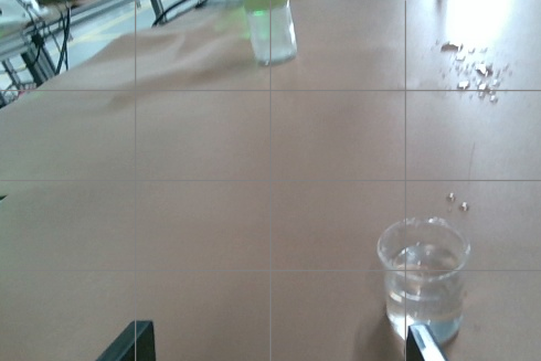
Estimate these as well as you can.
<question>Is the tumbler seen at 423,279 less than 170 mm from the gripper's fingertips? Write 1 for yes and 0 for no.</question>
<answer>1</answer>
